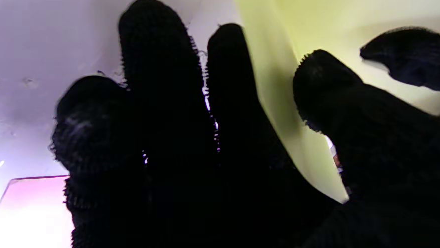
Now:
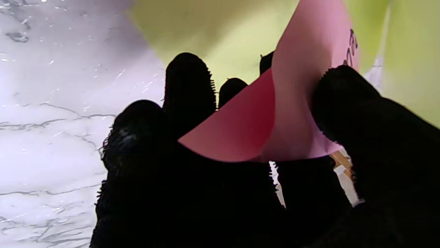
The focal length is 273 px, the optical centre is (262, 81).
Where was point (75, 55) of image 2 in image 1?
[33, 143]
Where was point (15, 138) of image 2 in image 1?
out of view
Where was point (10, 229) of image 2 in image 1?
out of view
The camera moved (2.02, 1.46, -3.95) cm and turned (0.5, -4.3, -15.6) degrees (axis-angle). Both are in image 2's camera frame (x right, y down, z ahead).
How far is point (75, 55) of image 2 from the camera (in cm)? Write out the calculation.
Same point in image 1: (33, 143)
Lens distortion: small
Corrected for the turn = (33, 143) rotated by (-0.5, 4.3, 15.6) degrees = (58, 84)
Shift in y = 84 - 55 = 29 px
Pixels from centre = 84 - 81 = 3 px
Depth = (focal length · move down - pixels from centre · move ahead) / shift = (273 · 1.46 - 3 · (-3.95)) / 29 = (398.58 - (-11.85)) / 29 = 410.43 / 29 = 14.2 cm
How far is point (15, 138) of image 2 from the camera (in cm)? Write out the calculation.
Same point in image 1: out of view, so can't triangulate
Depth by eye ≈ 14.9 cm
